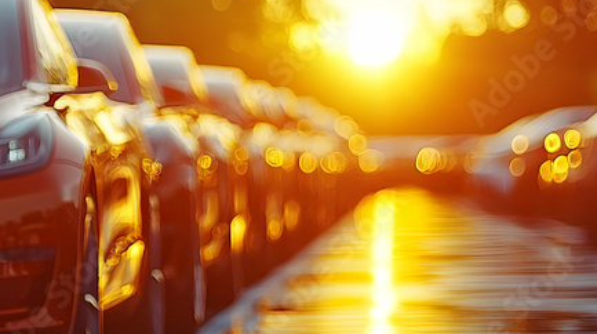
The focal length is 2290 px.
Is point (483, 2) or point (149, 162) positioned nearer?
point (149, 162)

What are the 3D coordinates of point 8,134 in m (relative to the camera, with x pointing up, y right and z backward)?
(0.12, -1.06, -8.33)

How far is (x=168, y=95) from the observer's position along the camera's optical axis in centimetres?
1333

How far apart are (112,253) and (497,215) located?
96.0 ft

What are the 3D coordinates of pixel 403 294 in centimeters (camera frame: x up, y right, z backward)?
(-92, 75, -1648)

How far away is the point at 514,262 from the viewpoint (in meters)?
21.2

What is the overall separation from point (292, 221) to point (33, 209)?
14.7 m

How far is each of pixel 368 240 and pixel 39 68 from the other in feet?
60.5

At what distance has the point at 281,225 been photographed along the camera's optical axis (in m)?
20.9

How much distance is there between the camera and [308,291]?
675 inches

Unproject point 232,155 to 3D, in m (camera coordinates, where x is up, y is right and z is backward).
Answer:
(0.08, -0.45, -15.66)

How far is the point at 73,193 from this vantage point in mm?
8421

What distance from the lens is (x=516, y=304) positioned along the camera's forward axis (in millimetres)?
15256

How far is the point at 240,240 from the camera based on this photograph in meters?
16.3

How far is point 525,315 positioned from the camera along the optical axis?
46.6 ft

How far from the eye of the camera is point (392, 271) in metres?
19.9

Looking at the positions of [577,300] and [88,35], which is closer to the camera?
[88,35]

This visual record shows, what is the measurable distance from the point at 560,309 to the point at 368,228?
17371 mm

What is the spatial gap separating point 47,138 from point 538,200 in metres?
27.0

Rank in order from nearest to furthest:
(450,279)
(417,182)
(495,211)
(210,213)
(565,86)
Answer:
(210,213) → (450,279) → (495,211) → (417,182) → (565,86)

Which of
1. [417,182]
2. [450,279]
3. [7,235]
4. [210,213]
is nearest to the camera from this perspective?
[7,235]

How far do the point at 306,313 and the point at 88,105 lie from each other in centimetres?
532
